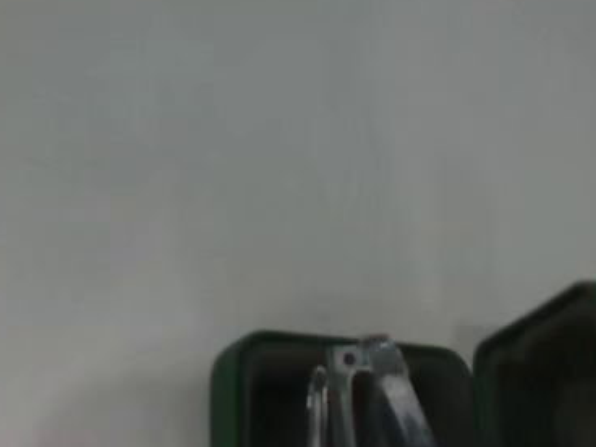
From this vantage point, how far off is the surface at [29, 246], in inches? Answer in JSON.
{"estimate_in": 8.8}
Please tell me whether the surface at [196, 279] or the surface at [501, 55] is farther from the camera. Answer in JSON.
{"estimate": "surface at [501, 55]"}
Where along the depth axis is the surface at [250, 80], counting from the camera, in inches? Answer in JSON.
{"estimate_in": 10.4}
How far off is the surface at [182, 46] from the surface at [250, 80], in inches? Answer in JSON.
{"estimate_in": 0.8}
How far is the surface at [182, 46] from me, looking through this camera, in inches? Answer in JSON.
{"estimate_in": 10.2}
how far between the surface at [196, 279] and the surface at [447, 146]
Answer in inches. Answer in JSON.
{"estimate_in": 3.6}
